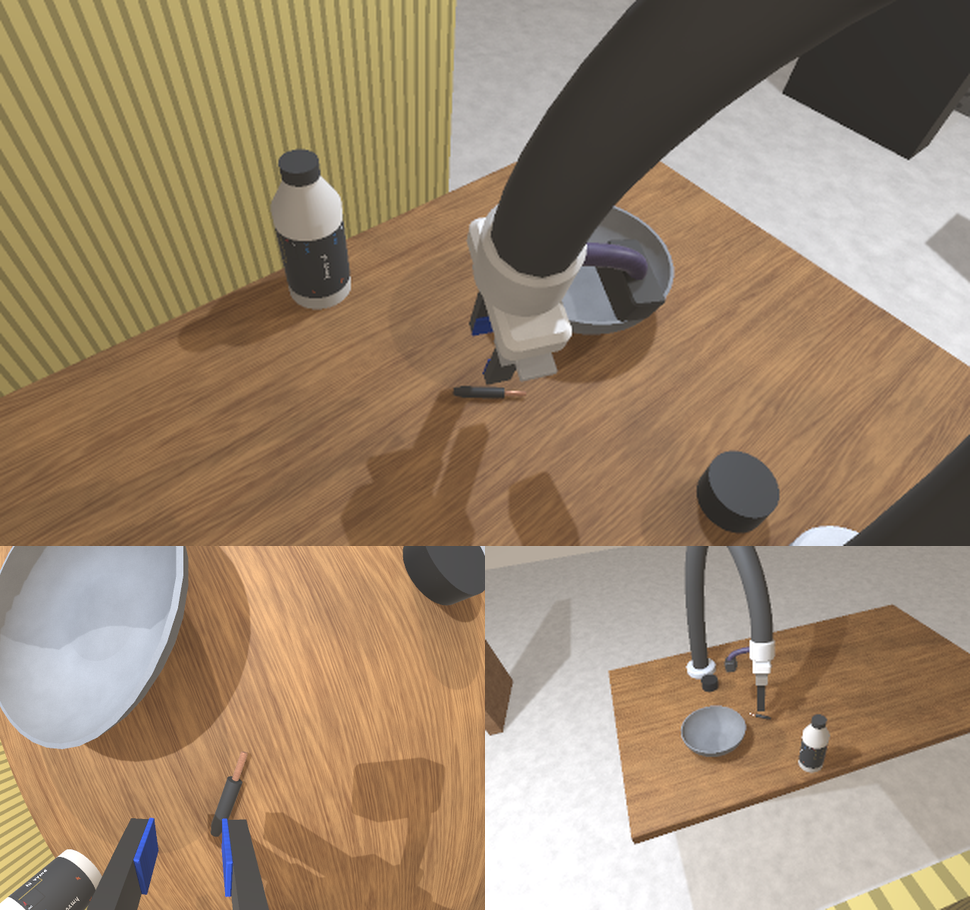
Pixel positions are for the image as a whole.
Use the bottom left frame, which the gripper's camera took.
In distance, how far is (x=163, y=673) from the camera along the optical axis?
0.14 meters

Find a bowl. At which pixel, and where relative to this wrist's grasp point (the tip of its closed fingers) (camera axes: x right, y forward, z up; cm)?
(81,635), offset (-8.6, 3.4, 11.5)

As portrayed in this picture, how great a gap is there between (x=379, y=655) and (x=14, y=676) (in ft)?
0.78

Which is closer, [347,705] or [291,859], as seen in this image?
[347,705]

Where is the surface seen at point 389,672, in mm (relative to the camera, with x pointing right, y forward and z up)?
(84, 127, 31)

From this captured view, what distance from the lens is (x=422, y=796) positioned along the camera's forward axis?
0.14 meters

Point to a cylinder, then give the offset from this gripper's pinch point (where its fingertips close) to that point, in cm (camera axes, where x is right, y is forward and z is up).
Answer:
(445, 573), offset (13.1, -2.3, 12.7)

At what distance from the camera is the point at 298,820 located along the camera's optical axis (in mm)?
151

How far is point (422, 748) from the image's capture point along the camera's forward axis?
131 mm

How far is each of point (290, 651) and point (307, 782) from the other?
7.6 cm

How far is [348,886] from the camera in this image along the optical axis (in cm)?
15.6

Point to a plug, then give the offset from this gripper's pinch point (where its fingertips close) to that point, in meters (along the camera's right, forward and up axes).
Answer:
(228,797), offset (0.016, 0.035, 0.010)

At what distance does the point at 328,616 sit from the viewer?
0.414 feet

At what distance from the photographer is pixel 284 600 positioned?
12.8 cm

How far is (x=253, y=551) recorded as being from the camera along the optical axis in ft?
0.41

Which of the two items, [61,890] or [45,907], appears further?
[61,890]

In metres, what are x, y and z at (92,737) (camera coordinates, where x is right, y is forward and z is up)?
(-0.068, 0.103, -0.004)

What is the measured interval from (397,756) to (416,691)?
0.130 feet

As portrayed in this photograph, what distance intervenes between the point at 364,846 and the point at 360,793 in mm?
43
